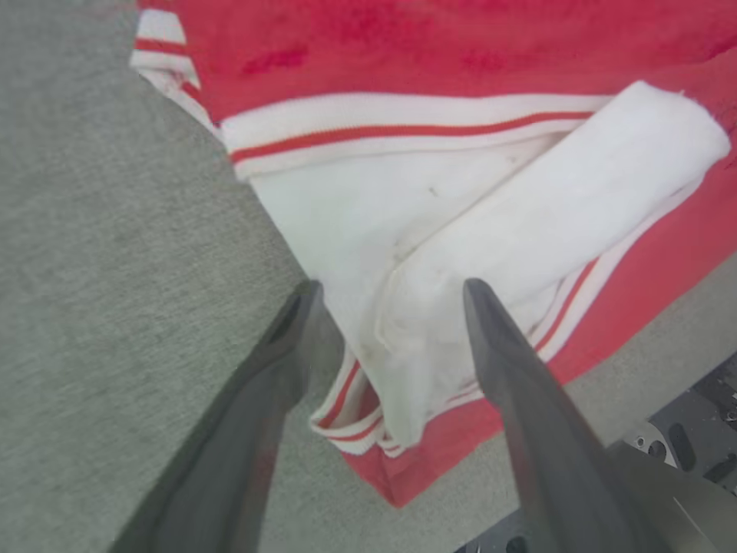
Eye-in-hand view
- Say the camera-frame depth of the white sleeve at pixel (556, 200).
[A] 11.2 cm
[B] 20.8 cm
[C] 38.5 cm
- A
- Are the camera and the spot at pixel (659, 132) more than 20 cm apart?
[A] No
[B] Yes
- A
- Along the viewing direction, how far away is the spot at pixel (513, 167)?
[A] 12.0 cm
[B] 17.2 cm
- A
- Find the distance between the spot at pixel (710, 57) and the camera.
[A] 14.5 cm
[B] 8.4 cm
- A
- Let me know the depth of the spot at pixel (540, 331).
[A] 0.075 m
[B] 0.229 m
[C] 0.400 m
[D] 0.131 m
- D
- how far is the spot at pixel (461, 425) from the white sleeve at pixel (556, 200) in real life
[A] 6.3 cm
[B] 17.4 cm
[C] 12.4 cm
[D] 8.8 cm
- D
